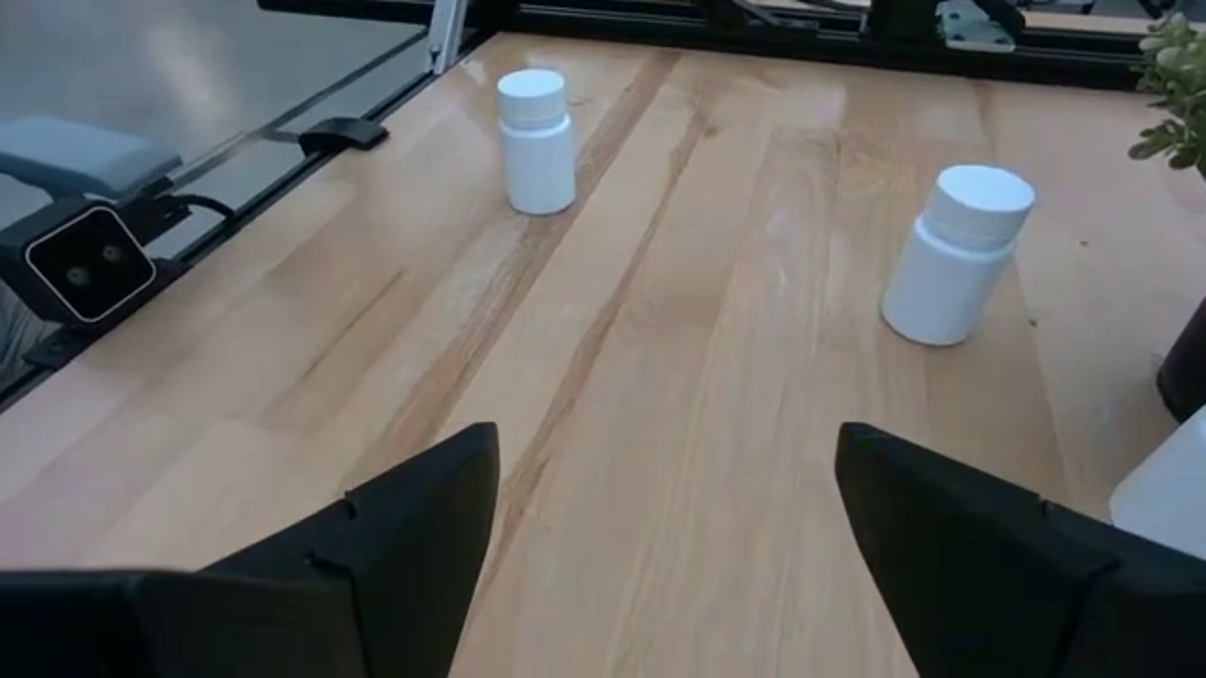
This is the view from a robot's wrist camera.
If every pixel's y were replaced by height minus y, which side would the bottle seen at (x=956, y=255) land on, right or left?
A) right B) left
A

Is the plant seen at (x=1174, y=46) most distant from the left or right edge of the photo?
A) right B) left
B

Which side of the image is free of the white cap seen at (x=982, y=198), right or left?
A) right B) left
B

After releasing the plant, which way in the camera image should the wrist move to get to the bottle seen at (x=956, y=255), right or left?
A) left B) right
A

